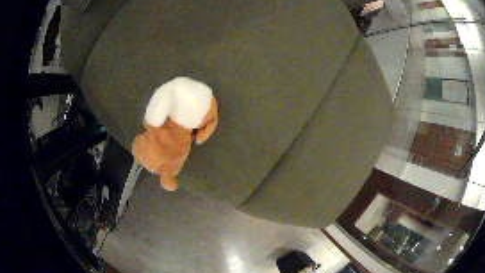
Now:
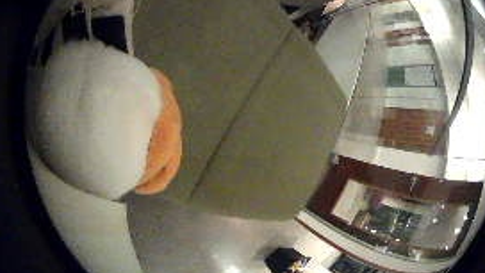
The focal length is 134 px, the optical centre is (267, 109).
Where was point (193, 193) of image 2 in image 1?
[248, 199]
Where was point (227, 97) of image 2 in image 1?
[302, 102]
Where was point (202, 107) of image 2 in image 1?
[277, 112]
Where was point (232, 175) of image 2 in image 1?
[291, 183]
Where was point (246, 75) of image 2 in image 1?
[322, 81]
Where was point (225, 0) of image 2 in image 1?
out of view
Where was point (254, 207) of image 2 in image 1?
[299, 215]
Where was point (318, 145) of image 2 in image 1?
[367, 157]
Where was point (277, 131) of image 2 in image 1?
[339, 141]
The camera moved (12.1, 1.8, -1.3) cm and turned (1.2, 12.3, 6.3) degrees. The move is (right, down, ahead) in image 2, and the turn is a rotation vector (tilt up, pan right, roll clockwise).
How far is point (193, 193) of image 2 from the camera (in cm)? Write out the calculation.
Match in image 1: (248, 199)
Lens distortion: too large to triangulate
Depth ≈ 30.9 cm
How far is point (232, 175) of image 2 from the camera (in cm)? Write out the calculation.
Match in image 1: (291, 183)
Lens distortion: too large to triangulate
Depth ≈ 37.2 cm
